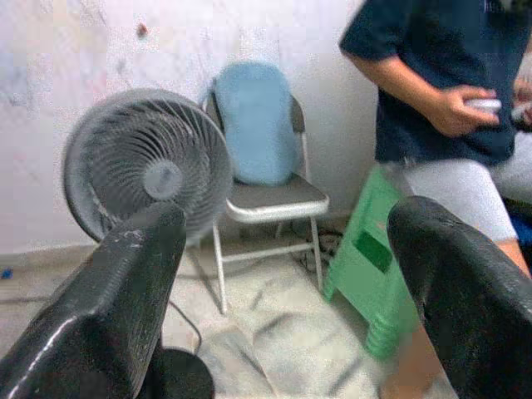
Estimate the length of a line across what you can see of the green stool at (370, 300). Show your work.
True size ≈ 46.2 cm
Opposite edges: (356, 208), (379, 358)
Apparent size = √((379 - 356)² + (358 - 208)²) = 152 px
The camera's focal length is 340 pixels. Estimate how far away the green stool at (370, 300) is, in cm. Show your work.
Depth = focal length × true size / apparent size = 340 × 46.2 / 152 = 103.3 cm
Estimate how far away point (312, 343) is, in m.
1.058
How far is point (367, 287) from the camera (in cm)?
102.9
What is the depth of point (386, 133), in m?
0.850
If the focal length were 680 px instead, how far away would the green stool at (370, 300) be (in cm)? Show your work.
Depth = focal length × true size / apparent size = 680 × 46.2 / 152 = 206.7 cm
